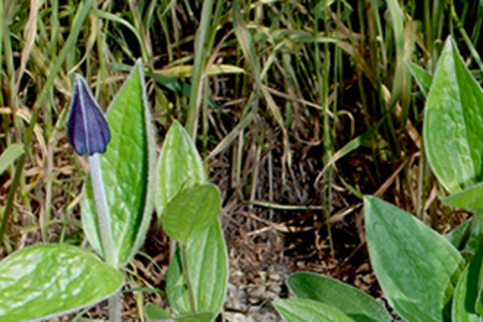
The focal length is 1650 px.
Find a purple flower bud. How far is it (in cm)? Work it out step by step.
Pixel: (87, 122)
Endpoints: (78, 75), (92, 155)
Size in pixels = sqrt((92 - 78)^2 + (155 - 75)^2) = 81 px
Actual size ≈ 3.0 cm
Depth = focal length * actual size / size in pixels = 1650 * 3.0 / 81 = 61.1 cm
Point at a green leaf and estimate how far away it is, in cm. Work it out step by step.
Pixel: (125, 171)
Endpoints: (117, 264), (138, 62)
Size in pixels = sqrt((138 - 117)^2 + (264 - 62)^2) = 203 px
Actual size ≈ 8.4 cm
Depth = focal length * actual size / size in pixels = 1650 * 8.4 / 203 = 68.3 cm
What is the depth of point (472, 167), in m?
0.806
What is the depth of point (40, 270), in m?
0.614
